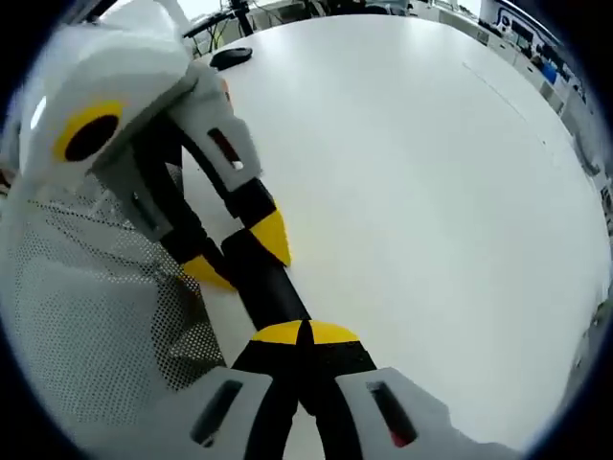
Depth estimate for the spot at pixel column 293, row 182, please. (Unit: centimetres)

17.3 centimetres

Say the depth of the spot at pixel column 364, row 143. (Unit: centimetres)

17.5 centimetres

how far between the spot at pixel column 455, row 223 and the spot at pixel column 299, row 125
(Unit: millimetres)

181 millimetres

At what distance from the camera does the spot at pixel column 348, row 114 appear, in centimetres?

19.1 centimetres

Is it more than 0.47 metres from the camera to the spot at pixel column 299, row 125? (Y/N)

N

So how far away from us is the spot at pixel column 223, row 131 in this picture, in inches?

3.3 inches

